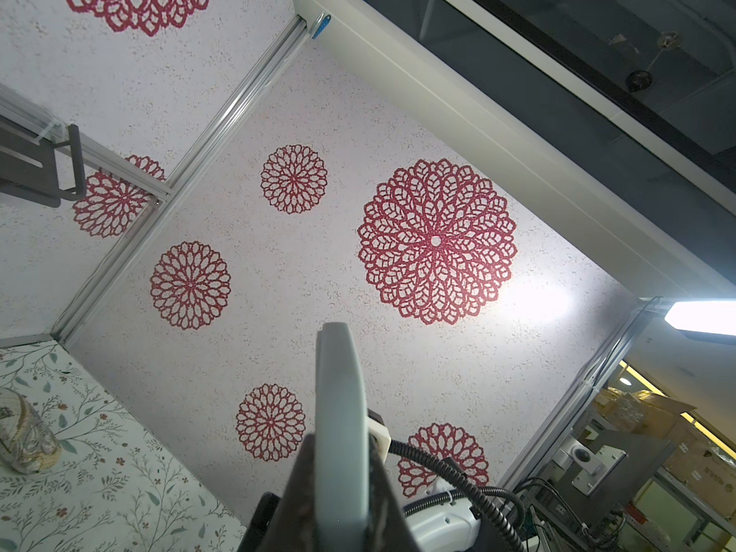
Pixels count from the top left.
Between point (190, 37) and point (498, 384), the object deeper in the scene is point (498, 384).
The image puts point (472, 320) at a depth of 779 mm.
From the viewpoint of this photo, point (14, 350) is 554 mm away.
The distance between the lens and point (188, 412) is 727 mm.
